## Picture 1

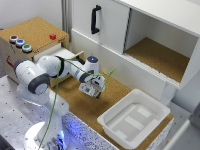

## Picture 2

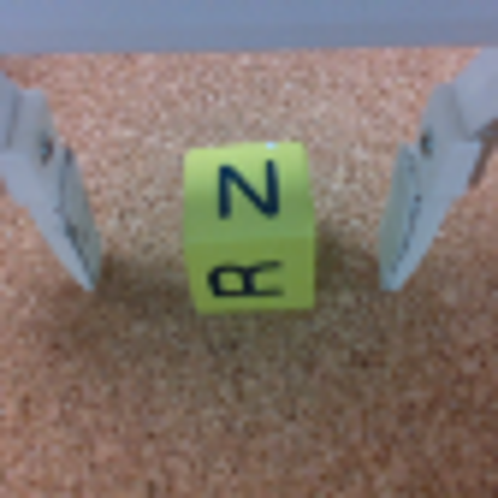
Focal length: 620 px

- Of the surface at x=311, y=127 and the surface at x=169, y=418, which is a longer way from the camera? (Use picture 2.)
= surface at x=311, y=127
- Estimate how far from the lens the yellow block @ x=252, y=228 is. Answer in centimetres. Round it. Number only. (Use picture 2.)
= 16
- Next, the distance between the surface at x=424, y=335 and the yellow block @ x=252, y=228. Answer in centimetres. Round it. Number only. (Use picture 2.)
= 6
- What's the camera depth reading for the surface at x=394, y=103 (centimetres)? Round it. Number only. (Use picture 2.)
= 22
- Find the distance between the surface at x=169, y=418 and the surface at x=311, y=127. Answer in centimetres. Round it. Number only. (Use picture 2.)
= 11
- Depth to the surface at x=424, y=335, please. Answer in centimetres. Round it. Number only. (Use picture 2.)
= 17
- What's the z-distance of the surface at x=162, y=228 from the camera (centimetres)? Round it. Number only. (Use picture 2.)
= 19
